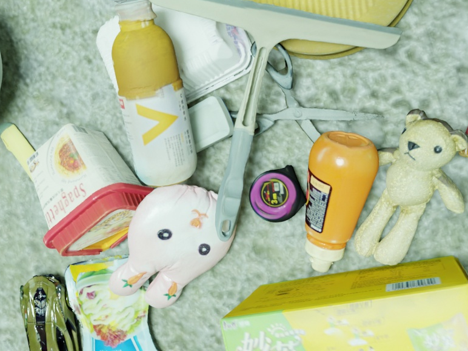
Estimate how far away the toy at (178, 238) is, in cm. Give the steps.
Endpoints: (197, 186), (153, 307)
Actual size ~ 14.3 cm
Size in the image = sqrt((197 - 153)**2 + (307 - 186)**2) = 129 px
Focal length ~ 560 px
Depth = focal length * actual size / size in the image = 560 * 14.3 / 129 = 62.1 cm
